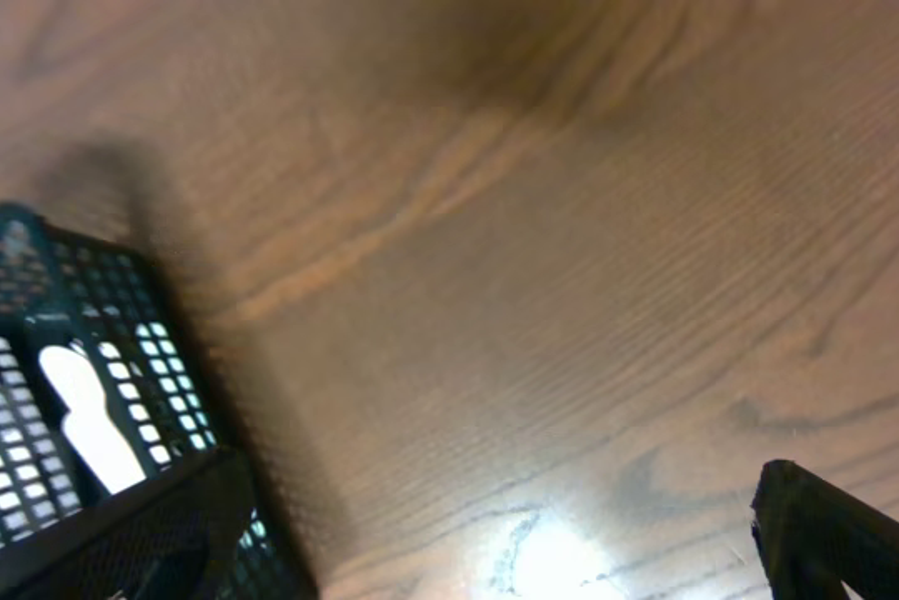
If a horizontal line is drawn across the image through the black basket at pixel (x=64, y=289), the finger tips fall below it.
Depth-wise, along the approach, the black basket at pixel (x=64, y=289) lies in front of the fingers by 17 cm.
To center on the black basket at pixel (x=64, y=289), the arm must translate left.
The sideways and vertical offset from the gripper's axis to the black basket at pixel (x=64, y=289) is 22 cm to the left and 4 cm down.
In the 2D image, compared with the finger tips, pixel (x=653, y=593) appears lower.
